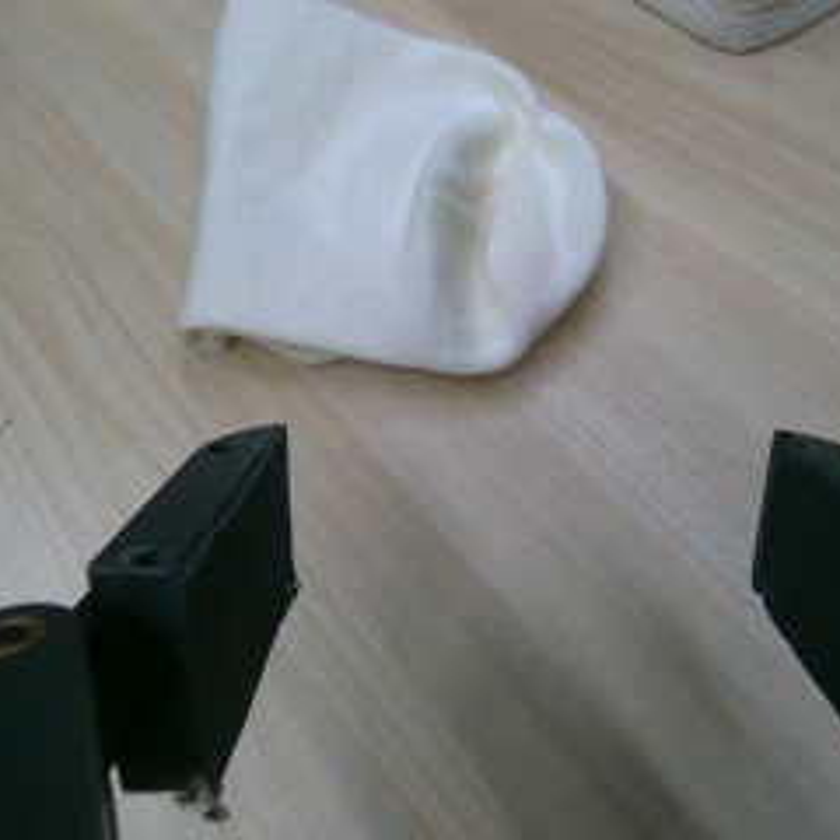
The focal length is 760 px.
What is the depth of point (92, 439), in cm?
15.7
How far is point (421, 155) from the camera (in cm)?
16.0
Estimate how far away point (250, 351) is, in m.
0.163
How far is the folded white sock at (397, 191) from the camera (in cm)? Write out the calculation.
True size ≈ 8.6 cm
Endpoints: (205, 167), (608, 219)
Size in the image = √((608 − 205)² + (219 − 167)²) = 406 px
Distance from the camera = focal length × true size ÷ size in the image = 760 × 8.6 ÷ 406 = 16.1 cm
